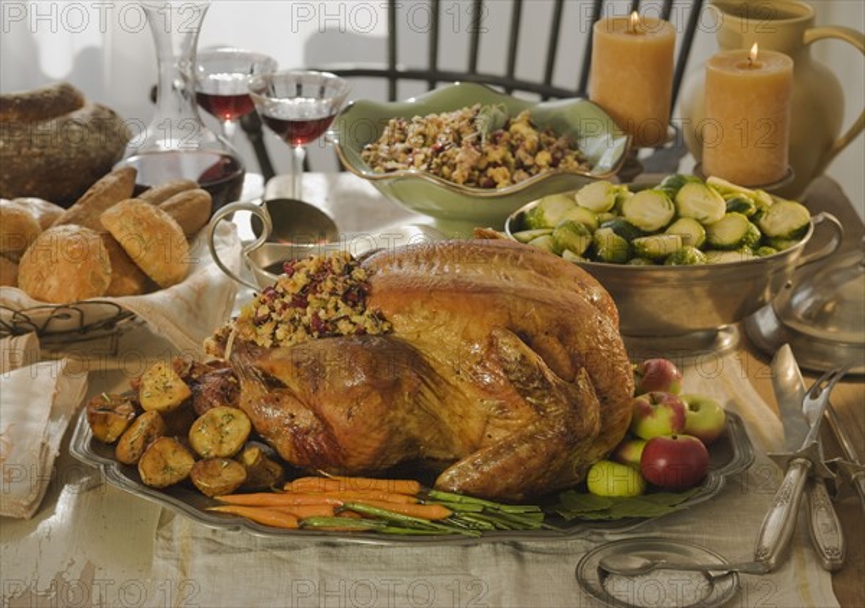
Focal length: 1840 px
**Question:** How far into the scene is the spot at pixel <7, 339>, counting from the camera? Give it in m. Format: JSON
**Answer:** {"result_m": 1.6}

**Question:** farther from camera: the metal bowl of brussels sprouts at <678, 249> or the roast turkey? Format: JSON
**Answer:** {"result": "metal bowl of brussels sprouts"}

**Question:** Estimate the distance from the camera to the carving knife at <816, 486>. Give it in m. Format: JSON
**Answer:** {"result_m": 1.5}

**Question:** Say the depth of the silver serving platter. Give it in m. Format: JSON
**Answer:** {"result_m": 1.4}

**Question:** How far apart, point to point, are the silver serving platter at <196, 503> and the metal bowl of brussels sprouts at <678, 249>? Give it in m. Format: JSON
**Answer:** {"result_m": 0.5}

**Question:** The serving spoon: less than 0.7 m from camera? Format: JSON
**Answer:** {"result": false}

